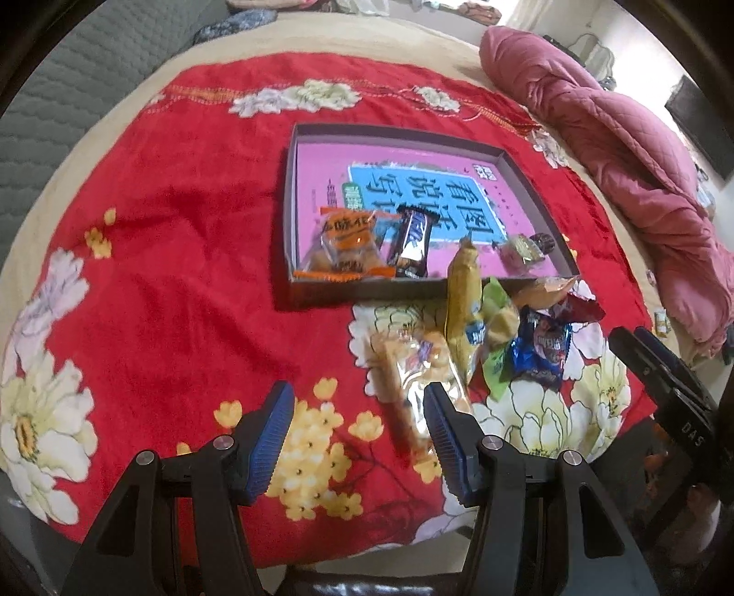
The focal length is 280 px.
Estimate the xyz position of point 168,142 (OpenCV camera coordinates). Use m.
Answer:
(-0.259, -0.230, 0.261)

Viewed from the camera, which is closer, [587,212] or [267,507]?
[267,507]

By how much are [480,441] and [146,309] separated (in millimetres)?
231

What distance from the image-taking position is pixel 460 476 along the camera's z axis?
6.6cm

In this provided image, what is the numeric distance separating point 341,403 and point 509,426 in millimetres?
135

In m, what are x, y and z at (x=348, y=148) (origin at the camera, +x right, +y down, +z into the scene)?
(-0.016, -0.202, 0.304)

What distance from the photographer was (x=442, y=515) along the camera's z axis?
161 millimetres

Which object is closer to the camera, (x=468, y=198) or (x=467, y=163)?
(x=468, y=198)

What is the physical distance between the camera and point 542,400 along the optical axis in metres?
0.21

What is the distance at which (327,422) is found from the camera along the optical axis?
174 mm

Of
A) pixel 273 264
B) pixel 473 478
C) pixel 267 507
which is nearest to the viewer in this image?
pixel 473 478

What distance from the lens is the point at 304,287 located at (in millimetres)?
193

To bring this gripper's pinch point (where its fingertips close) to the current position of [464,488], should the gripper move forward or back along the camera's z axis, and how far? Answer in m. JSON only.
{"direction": "back", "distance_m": 0.068}

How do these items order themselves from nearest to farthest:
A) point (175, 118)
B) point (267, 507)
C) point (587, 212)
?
1. point (267, 507)
2. point (175, 118)
3. point (587, 212)

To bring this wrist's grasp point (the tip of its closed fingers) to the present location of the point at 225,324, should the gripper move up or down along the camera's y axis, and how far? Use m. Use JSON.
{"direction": "up", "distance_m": 0.027}

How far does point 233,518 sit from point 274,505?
12.1 cm

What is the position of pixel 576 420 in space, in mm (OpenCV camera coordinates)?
(207, 102, 200)

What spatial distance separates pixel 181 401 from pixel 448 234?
0.901ft

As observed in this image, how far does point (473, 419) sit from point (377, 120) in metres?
0.41

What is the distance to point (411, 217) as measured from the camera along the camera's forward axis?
24.0 centimetres

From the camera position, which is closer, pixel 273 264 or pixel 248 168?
pixel 273 264

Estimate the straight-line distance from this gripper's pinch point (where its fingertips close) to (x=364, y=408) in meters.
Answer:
0.06

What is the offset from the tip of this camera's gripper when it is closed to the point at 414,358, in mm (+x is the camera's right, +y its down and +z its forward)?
(36, -5, 57)

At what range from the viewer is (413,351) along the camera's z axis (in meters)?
0.19

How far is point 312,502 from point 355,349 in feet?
0.36

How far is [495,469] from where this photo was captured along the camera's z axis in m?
0.06

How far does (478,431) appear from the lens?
8.1 cm
